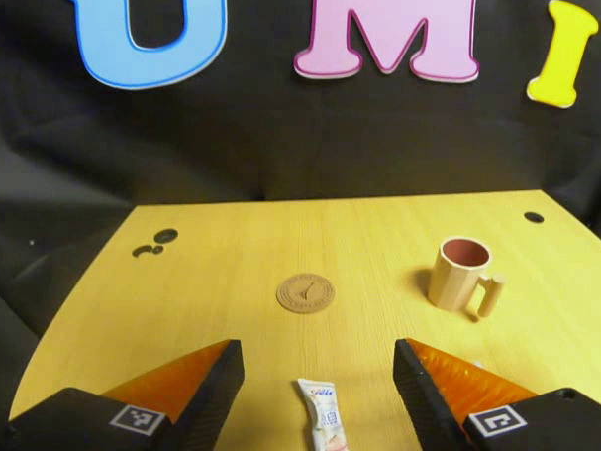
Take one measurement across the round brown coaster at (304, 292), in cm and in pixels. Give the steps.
Real size: about 9.3 cm
Opposite edges: (276, 293), (335, 293)
Size in the image = 335 - 276 = 59 px
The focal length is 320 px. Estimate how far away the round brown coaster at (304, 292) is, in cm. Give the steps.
Depth = focal length * real size / size in the image = 320 * 9.3 / 59 = 50.4 cm
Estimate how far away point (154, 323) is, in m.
0.403
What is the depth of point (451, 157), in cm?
66.2
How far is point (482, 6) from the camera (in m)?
0.428
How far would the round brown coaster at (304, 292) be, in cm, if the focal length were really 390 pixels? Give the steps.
Depth = focal length * real size / size in the image = 390 * 9.3 / 59 = 61.5 cm
